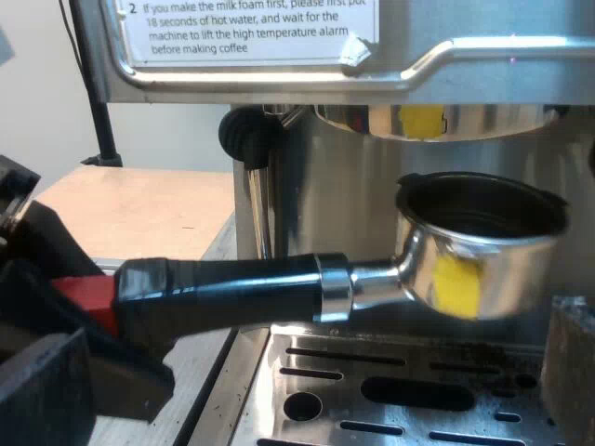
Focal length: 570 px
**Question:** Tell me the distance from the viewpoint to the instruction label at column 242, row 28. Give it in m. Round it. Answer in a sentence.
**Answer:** In camera coordinates, the instruction label at column 242, row 28 has a depth of 0.15 m.

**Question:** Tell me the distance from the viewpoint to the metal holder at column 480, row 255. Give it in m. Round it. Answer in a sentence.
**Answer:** In camera coordinates, the metal holder at column 480, row 255 has a depth of 0.19 m.

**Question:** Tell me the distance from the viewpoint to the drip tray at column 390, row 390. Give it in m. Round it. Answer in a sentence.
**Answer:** In camera coordinates, the drip tray at column 390, row 390 has a depth of 0.29 m.

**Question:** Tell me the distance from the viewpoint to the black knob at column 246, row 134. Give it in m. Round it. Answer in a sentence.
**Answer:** In camera coordinates, the black knob at column 246, row 134 has a depth of 0.27 m.

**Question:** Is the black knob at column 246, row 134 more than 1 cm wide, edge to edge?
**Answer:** Yep

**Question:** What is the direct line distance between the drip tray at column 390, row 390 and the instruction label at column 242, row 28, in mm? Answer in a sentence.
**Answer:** The distance of the drip tray at column 390, row 390 from the instruction label at column 242, row 28 is about 208 mm.

